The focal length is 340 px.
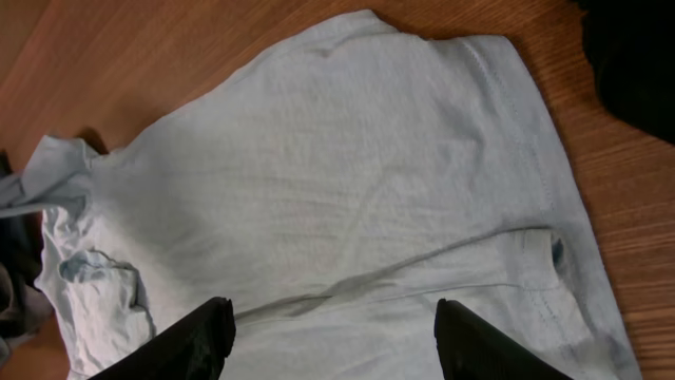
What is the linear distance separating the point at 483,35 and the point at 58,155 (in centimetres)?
49.8

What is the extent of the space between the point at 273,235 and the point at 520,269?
191 mm

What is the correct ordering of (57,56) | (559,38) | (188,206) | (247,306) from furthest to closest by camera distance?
(57,56) > (188,206) > (247,306) > (559,38)

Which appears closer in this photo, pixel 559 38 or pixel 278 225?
pixel 559 38

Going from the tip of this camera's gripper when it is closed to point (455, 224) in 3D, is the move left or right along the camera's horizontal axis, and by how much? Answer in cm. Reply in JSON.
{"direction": "right", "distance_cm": 7.9}

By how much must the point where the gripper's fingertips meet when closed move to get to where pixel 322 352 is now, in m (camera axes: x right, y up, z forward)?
(-0.010, -0.103, 0.194)

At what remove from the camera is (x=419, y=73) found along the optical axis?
0.215m

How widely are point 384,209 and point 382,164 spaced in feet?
0.107

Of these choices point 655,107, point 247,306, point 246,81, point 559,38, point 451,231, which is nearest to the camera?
point 655,107

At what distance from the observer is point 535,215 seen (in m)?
0.200

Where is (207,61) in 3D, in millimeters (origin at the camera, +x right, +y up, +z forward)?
(-117, 117, 314)

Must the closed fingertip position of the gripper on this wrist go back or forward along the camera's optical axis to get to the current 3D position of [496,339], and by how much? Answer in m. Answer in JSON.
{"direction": "back", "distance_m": 0.026}

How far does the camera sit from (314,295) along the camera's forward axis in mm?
286

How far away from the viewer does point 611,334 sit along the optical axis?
0.189 metres

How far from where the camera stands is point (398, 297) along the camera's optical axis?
9.83 inches

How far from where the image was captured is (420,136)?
22.6 cm

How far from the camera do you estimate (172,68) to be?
33.8cm

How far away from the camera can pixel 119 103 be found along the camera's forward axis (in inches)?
15.25

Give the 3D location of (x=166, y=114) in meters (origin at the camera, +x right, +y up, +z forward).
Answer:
(-0.174, 0.077, 0.351)

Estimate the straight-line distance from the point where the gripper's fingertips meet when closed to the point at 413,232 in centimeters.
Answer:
15.4

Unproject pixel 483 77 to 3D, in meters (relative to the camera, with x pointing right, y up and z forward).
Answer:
(0.087, 0.065, 0.199)

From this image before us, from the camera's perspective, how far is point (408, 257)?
243 millimetres

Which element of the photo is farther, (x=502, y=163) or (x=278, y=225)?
(x=278, y=225)

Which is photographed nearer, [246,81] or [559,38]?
[559,38]

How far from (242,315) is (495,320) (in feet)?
0.739

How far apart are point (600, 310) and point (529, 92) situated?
0.423 feet

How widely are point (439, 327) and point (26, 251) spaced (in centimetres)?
68.7
